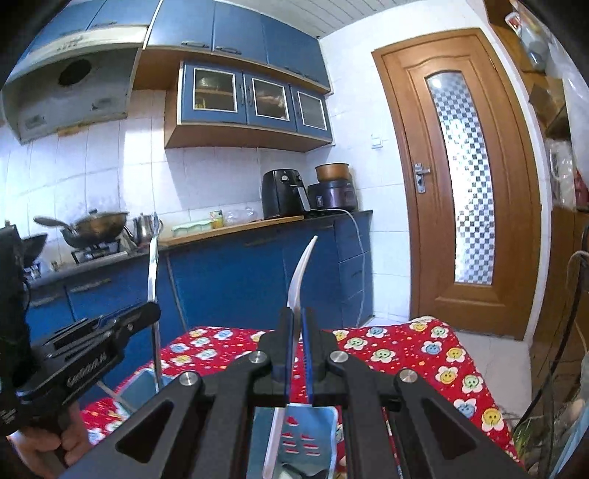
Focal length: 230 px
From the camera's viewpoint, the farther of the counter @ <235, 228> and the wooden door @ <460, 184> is the wooden door.
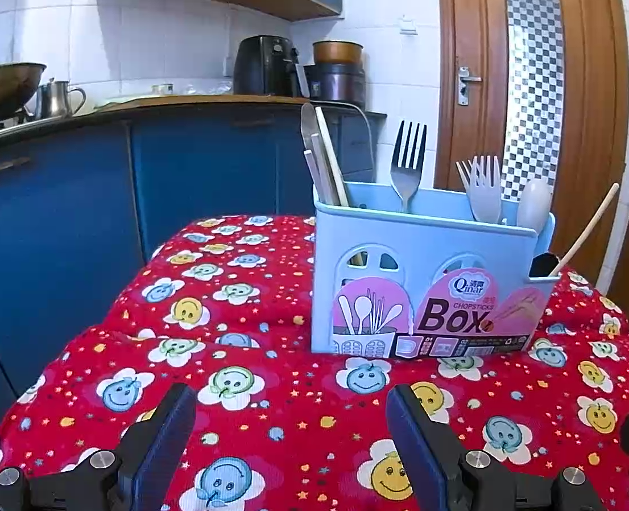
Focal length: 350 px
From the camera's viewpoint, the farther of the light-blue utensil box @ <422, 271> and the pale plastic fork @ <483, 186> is the pale plastic fork.
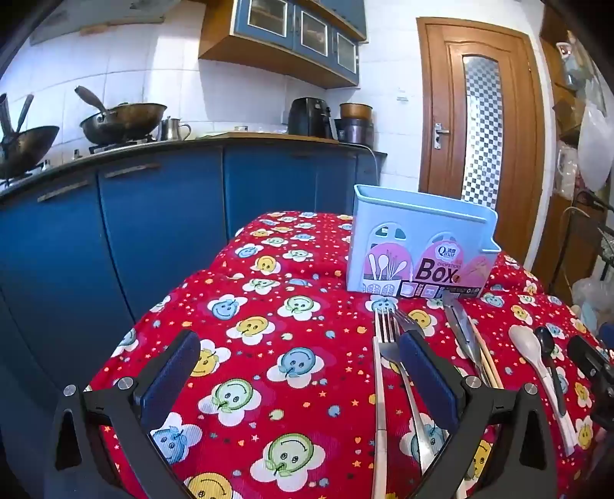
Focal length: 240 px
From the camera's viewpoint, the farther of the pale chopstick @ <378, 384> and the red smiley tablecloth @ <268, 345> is the red smiley tablecloth.
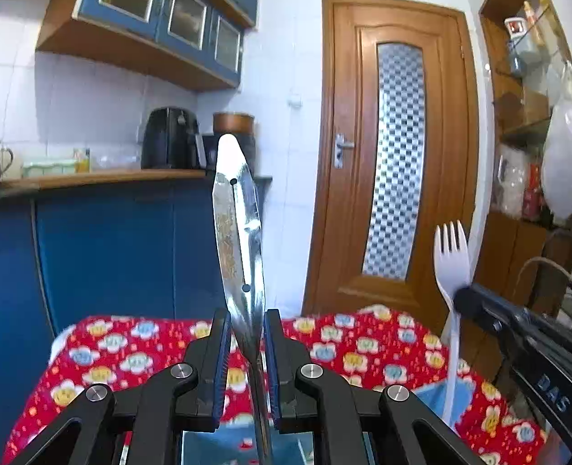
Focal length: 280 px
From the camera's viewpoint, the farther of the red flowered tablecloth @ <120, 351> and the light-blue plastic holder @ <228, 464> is the red flowered tablecloth.
